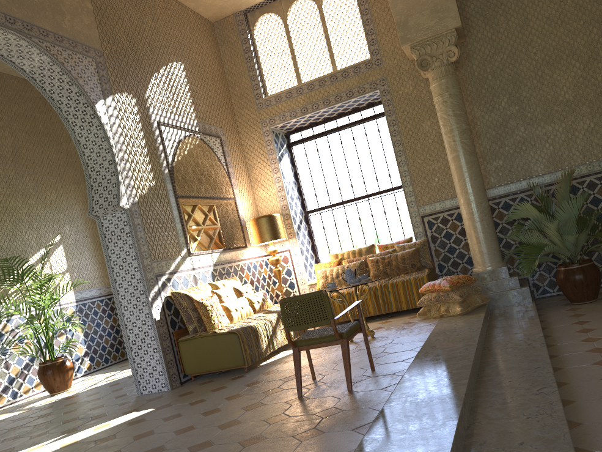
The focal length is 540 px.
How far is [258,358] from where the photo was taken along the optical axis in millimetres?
9088

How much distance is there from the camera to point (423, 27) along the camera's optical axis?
11.0m

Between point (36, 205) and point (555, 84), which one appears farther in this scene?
point (36, 205)

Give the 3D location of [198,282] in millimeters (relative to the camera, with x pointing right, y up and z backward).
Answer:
(-1989, -1090, -10428)

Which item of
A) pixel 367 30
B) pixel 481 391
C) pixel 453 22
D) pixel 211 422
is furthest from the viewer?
pixel 367 30

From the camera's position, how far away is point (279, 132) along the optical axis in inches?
552

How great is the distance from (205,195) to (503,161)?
6356 mm

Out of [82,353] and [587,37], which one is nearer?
[587,37]

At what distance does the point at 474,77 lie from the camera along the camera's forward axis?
1177cm

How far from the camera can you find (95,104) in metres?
8.98

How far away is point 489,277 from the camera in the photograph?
35.5 feet

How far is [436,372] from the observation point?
6.09 m

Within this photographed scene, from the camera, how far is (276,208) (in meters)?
13.5

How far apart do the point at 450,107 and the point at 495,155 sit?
5.09ft

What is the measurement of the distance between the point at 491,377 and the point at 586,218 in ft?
17.6

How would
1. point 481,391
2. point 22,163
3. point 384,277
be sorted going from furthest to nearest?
point 22,163 → point 384,277 → point 481,391

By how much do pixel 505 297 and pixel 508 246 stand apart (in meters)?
1.57

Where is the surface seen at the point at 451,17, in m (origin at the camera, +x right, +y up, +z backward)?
(2.96, 4.08, -10.85)

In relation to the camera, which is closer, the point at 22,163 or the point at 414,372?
the point at 414,372

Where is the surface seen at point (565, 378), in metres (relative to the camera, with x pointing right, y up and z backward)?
(2.95, -1.70, -5.99)

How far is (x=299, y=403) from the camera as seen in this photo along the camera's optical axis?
6118mm

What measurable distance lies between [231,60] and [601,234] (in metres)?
9.31

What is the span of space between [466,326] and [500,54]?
6.26m
